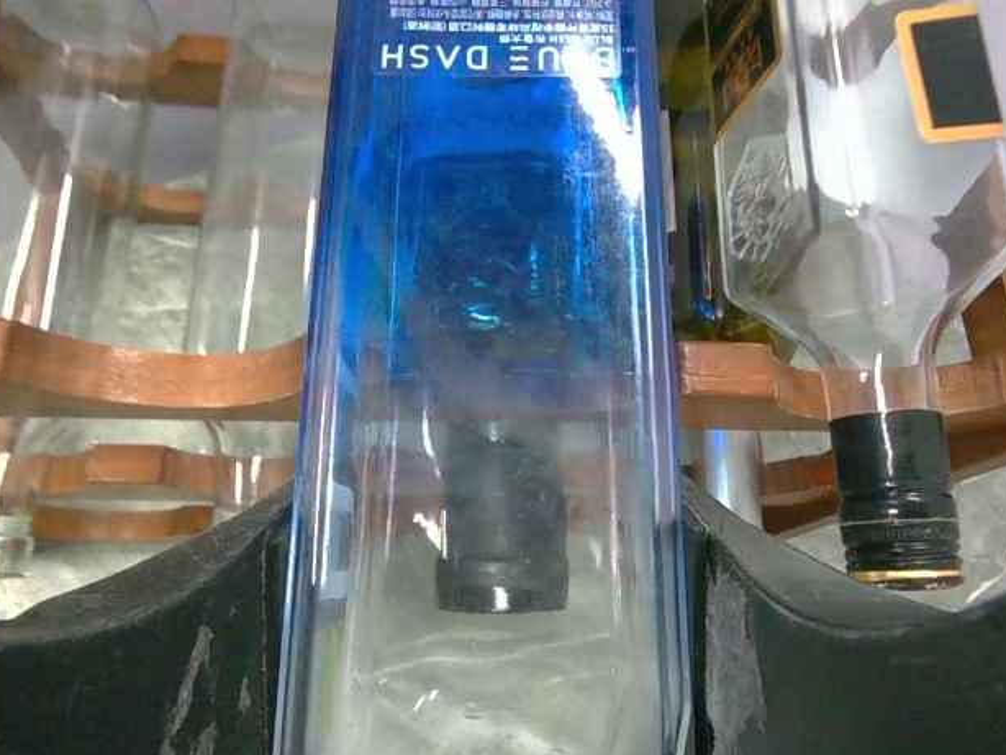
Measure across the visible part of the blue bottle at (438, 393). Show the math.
Real size ≈ 5.7 cm
Endpoints: (305, 393), (674, 393)
Size in the image = 674 − 305 = 369 px
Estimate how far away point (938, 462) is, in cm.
18.6
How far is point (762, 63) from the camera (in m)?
0.212
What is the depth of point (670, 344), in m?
0.115
